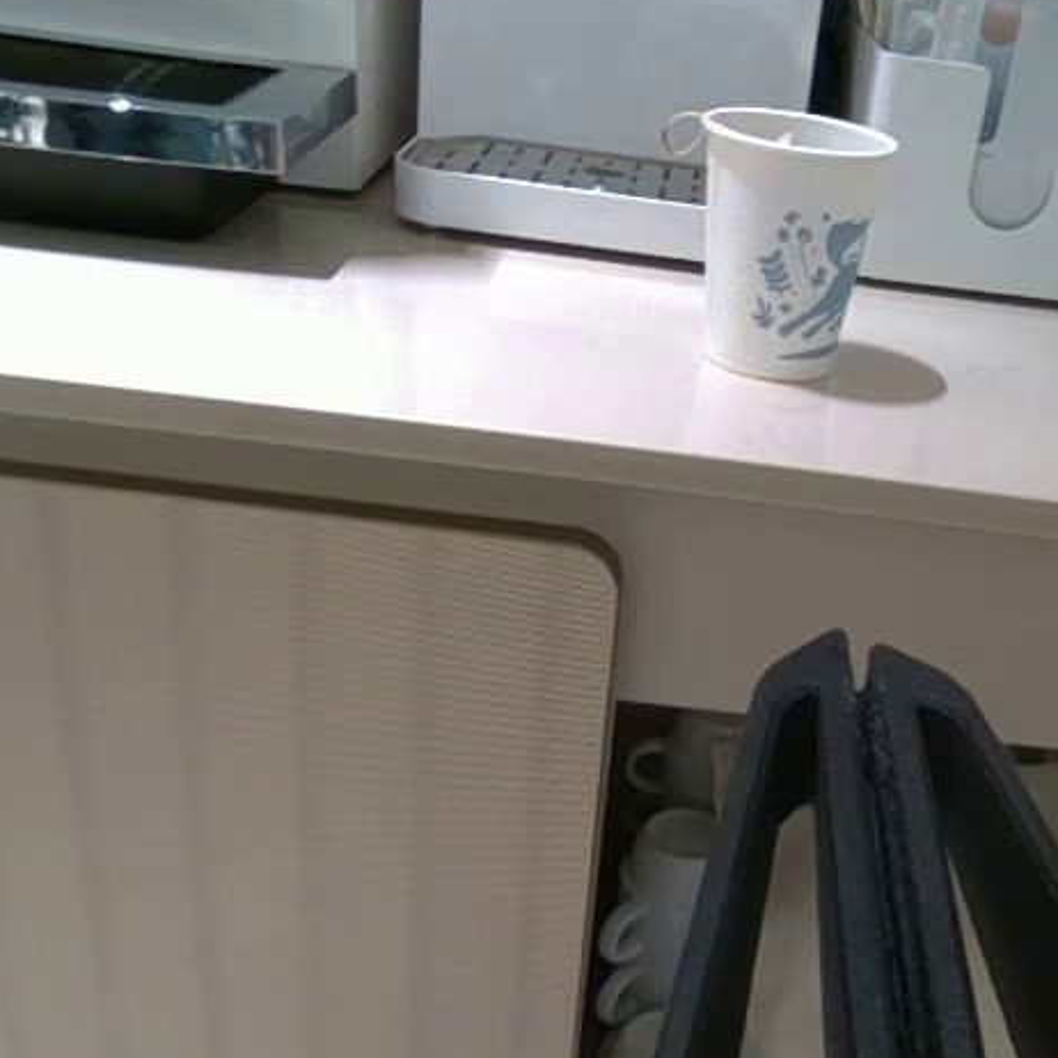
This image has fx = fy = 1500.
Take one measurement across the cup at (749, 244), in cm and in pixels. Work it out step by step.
Actual size ≈ 10.5 cm
Edge pixels: (716, 363), (788, 110)
Size in the image = √((788 - 716)² + (363 - 110)²) = 263 px
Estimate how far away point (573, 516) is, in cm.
53.1
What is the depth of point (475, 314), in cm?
61.2
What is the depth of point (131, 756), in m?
0.575
